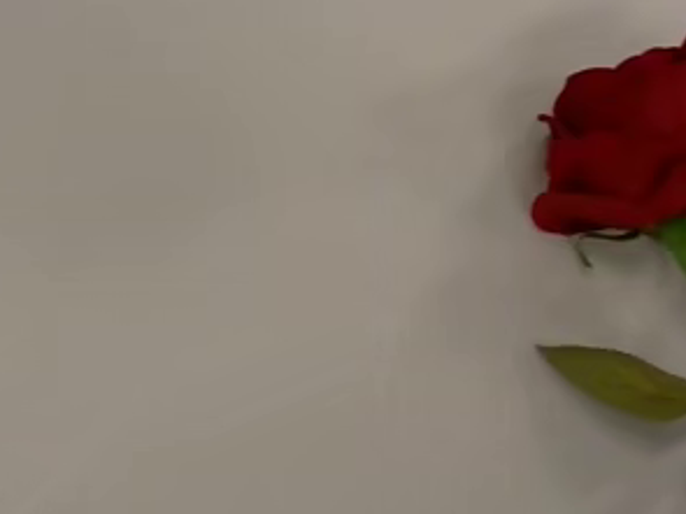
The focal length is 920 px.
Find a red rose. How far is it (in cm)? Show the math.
Pixel: (654, 136)
Opposite edges: (621, 62), (680, 214)
Size in the image = √((680 − 621)² + (214 − 62)²) = 163 px
Real size ≈ 5.7 cm
Depth = focal length × real size ÷ size in the image = 920 × 5.7 ÷ 163 = 32.2 cm
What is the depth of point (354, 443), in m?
0.336
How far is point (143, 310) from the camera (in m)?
0.330
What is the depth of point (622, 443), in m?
0.356
